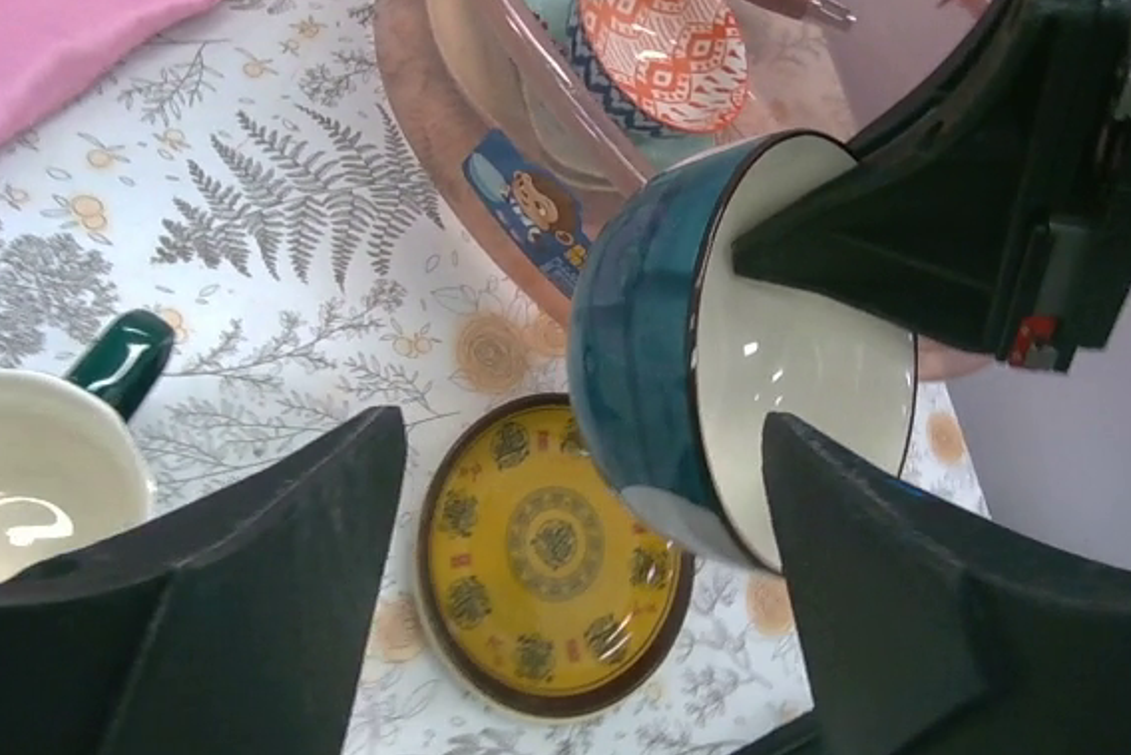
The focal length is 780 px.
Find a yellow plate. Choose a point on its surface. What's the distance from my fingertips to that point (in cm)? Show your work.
Where the fingertips would meet: at (580, 430), depth ≈ 14.9 cm
Yellow plate: at (552, 598), depth ≈ 37.9 cm
Forward = object depth - fingertip depth = 37.9 - 14.9 = 23.0 cm
Right of the fingertips ≈ -1.6 cm
Down from the fingertips ≈ 11.0 cm
Total distance = sqrt(forward^2 + right^2 + down^2) = sqrt(23.0^2 + (-1.6)^2 + 11.0^2) = 25.5 cm
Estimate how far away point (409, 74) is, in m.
0.438
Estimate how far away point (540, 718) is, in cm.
34.8
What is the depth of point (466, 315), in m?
0.411
